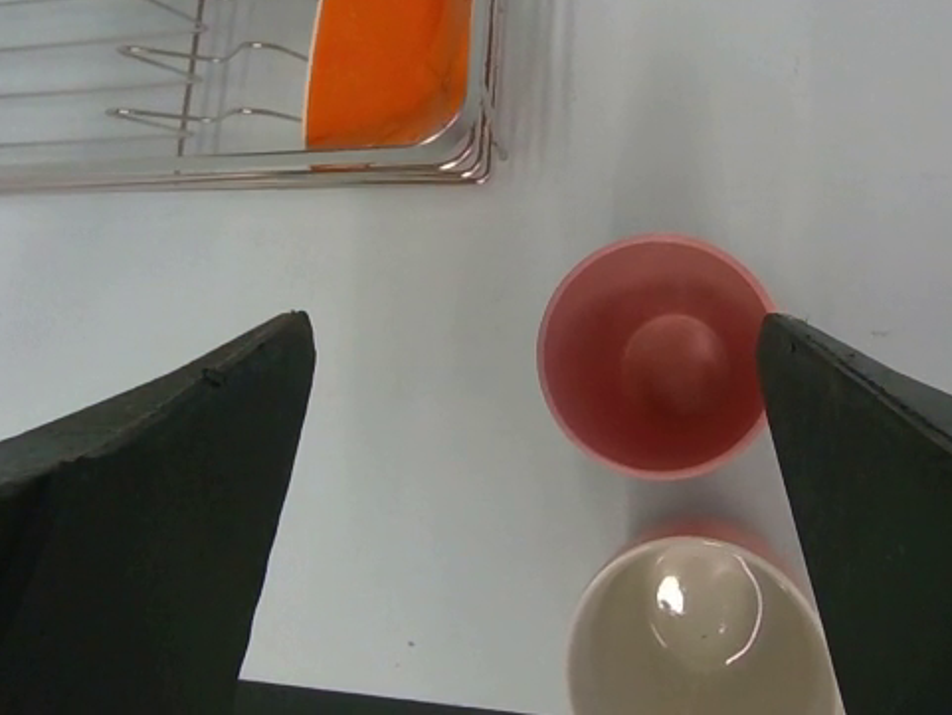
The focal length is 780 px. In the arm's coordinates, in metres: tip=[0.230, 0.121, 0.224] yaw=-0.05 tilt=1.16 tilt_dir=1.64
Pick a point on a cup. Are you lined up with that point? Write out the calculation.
Cup: at (656, 355)
Going straight down, the gripper lands at: (662, 397)
Gap right in the image ≈ -0.002 m
Gap up in the image ≈ 0.019 m
Image right, in the arm's axes = (cos(yaw), sin(yaw)) = (cos(-0.05), sin(-0.05)) = (0.999, -0.050)
Image up, in the arm's axes = (-sin(yaw), cos(yaw)) = (0.050, 0.999)
Move = gap right × image right + gap up × image up = -0.002 × (0.999, -0.050) + 0.019 × (0.050, 0.999) = (-0.001, 0.019) m
Goal = tip + move = (0.230, 0.121) + (-0.001, 0.019) = (0.229, 0.140) m
Distance to move = √((-0.001)² + 0.019²) = 0.019 m
Lined up (within 0.02 m)? 0.019 < 0.02, so yes
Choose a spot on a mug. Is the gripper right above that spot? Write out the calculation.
Mug: at (689, 636)
Going straight down, the gripper lands at: (662, 397)
Gap right in the image ≈ 0.008 m
Gap up in the image ≈ -0.096 m
Image right, in the arm's axes = (cos(yaw), sin(yaw)) = (cos(-0.05), sin(-0.05)) = (0.999, -0.050)
Image up, in the arm's axes = (-sin(yaw), cos(yaw)) = (0.050, 0.999)
Move = gap right × image right + gap up × image up = 0.008 × (0.999, -0.050) + (-0.096) × (0.050, 0.999) = (0.003, -0.096) m
Goal = tip + move = (0.230, 0.121) + (0.003, -0.096) = (0.233, 0.025) m
Distance to move = √(0.003² + (-0.096)²) = 0.096 m
Lined up (within 0.02 m)? 0.096 ≥ 0.02, so no
